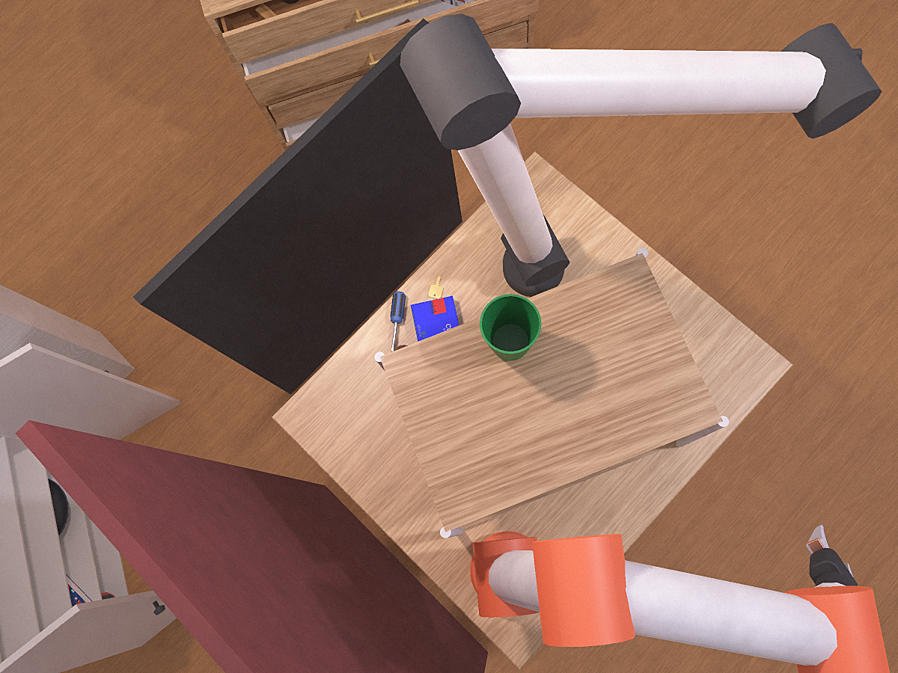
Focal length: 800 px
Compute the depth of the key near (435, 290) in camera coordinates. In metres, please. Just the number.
1.48
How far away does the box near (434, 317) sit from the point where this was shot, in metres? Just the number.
1.45
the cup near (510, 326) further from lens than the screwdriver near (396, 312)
No.
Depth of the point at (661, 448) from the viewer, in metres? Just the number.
1.38
